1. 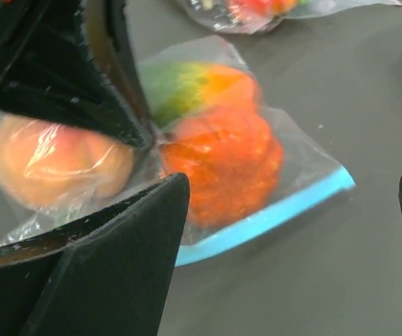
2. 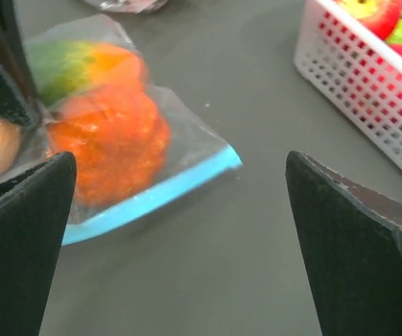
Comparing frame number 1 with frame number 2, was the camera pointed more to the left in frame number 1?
yes
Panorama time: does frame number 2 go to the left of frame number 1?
no
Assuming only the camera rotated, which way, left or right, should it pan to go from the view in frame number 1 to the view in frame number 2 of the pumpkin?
right
